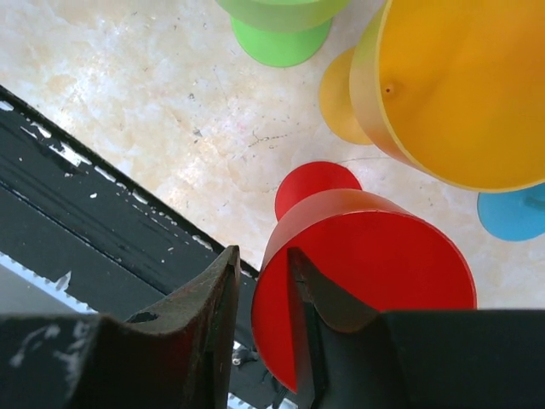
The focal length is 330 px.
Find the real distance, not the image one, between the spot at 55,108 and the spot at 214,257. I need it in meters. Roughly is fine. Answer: around 0.18 meters
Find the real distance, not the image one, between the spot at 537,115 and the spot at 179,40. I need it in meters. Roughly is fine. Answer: around 0.23 meters
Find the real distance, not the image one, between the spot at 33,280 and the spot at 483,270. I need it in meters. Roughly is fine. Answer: around 0.40 meters
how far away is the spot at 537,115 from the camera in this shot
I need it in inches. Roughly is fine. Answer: around 5 inches
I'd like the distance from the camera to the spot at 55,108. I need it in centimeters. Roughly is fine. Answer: around 26 centimeters
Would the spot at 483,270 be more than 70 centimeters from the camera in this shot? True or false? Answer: false
